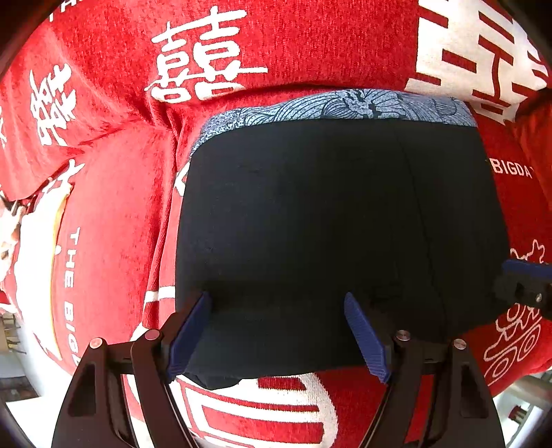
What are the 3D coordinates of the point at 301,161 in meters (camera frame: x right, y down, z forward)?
(0.014, -0.044, 0.122)

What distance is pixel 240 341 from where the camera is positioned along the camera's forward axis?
0.106 metres

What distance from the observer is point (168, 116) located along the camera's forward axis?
26.0 centimetres

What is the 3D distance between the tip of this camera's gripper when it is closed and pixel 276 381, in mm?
92

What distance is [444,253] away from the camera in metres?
0.099

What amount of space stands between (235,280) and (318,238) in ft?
0.166

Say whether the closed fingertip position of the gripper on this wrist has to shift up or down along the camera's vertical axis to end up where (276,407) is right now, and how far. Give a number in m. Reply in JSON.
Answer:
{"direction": "down", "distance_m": 0.120}

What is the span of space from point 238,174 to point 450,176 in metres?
0.144

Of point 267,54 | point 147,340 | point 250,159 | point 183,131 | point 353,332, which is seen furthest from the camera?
point 183,131

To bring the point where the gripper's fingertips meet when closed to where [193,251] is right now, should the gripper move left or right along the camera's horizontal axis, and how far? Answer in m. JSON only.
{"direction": "left", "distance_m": 0.051}

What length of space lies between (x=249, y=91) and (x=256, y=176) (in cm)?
19.3

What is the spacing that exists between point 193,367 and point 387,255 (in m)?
0.133

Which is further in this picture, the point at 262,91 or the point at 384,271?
the point at 262,91

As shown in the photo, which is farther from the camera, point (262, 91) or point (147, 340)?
point (262, 91)

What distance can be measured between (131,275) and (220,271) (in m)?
0.187

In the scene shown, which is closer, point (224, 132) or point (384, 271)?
point (384, 271)

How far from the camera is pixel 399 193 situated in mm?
110

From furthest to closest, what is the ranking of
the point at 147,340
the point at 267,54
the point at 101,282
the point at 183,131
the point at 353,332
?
the point at 183,131 > the point at 101,282 > the point at 267,54 > the point at 353,332 > the point at 147,340

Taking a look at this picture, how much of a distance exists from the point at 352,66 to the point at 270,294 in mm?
253

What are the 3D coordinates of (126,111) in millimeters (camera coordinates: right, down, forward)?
(-226, -184, 216)

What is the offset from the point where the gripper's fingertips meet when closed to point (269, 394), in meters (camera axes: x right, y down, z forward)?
(-0.008, 0.106, 0.018)

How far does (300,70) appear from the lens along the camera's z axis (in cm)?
19.0

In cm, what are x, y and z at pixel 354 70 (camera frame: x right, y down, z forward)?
(8.9, -19.3, 18.2)

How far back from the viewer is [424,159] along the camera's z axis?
112 millimetres

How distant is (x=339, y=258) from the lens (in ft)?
0.358

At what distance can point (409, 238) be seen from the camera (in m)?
0.104

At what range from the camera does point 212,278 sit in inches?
4.55
